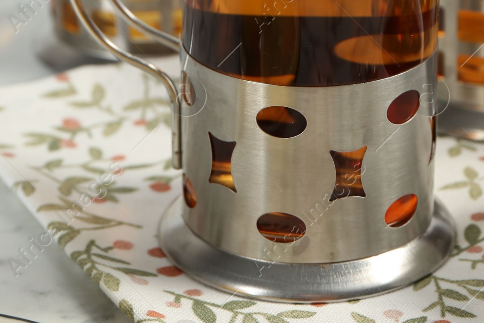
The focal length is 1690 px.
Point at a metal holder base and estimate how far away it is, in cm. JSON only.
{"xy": [306, 274], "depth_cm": 46.0}
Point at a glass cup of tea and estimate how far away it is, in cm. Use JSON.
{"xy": [299, 57], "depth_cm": 44.5}
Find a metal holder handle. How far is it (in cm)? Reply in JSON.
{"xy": [116, 2], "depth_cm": 48.0}
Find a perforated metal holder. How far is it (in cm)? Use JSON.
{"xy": [287, 166], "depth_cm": 45.1}
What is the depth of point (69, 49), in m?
0.62
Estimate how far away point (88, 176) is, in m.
0.53
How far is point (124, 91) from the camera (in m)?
0.59
